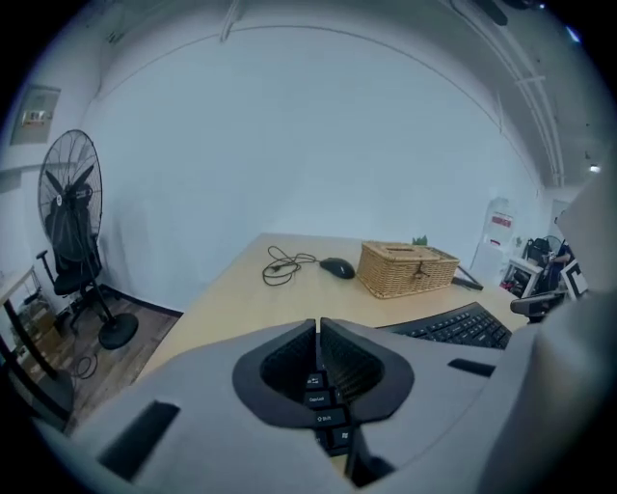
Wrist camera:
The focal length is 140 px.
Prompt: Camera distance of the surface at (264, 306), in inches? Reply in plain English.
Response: The camera is separated from the surface at (264, 306) by 9.9 in.

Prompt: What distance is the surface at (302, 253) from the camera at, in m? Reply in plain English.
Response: Along the camera's viewing axis, the surface at (302, 253) is 0.519 m out.

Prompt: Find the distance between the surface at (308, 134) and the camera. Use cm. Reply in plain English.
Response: Seen from the camera, the surface at (308, 134) lies at a depth of 60.2 cm.

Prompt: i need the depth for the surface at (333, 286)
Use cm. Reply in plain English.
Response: From where the picture was taken, the surface at (333, 286) is about 33.4 cm away.

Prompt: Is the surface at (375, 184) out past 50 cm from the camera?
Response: Yes.

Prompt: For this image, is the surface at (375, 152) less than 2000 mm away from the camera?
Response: Yes.

